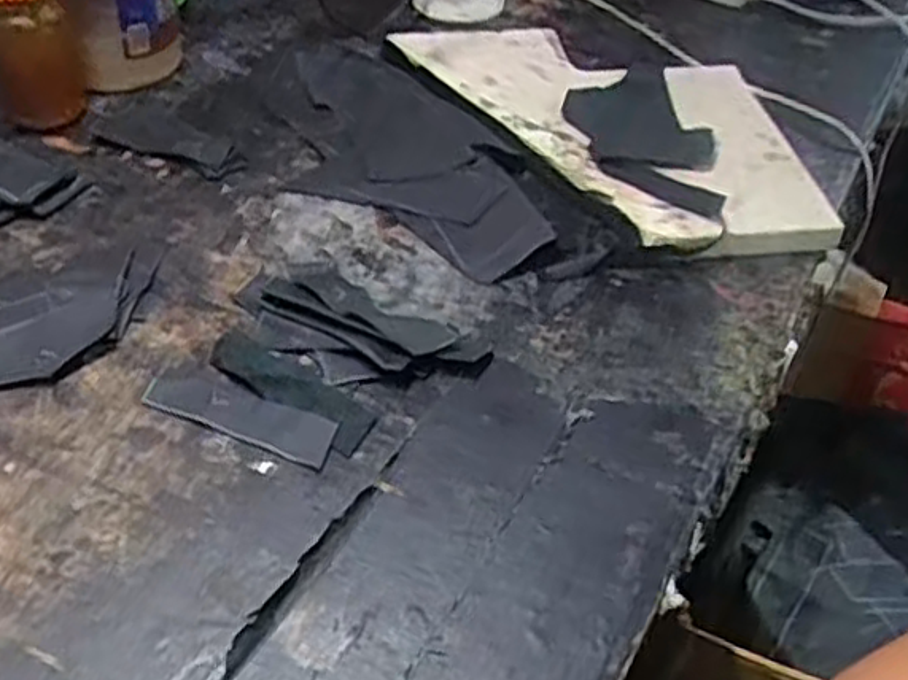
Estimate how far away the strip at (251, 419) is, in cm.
51.4
